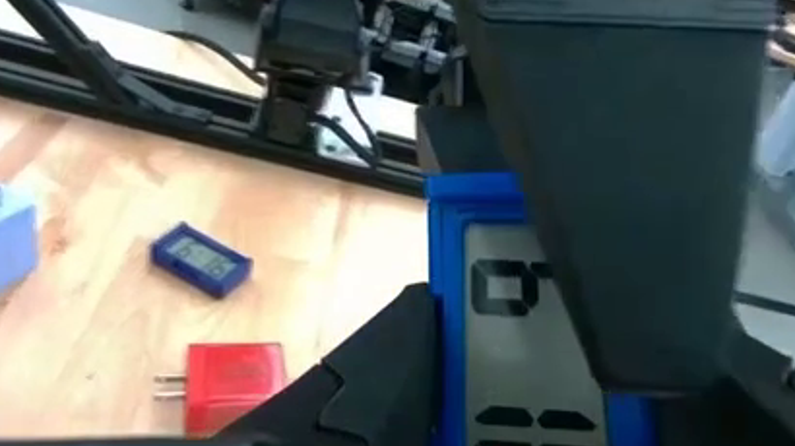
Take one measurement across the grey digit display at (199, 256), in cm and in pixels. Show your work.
True size ≈ 4.6 cm
Edges: (174, 242), (228, 272)
Size in pixels = √((228 - 174)² + (272 - 242)²) = 62 px
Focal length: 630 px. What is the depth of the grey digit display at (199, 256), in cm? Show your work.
Depth = focal length · true size / size in pixels = 630 · 4.6 / 62 = 46.7 cm
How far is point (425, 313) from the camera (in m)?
0.092
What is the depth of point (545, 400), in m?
0.091
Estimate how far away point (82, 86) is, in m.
0.541
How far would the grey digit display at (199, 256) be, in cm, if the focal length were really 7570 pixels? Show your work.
Depth = focal length · true size / size in pixels = 7570 · 4.6 / 62 = 561.6 cm
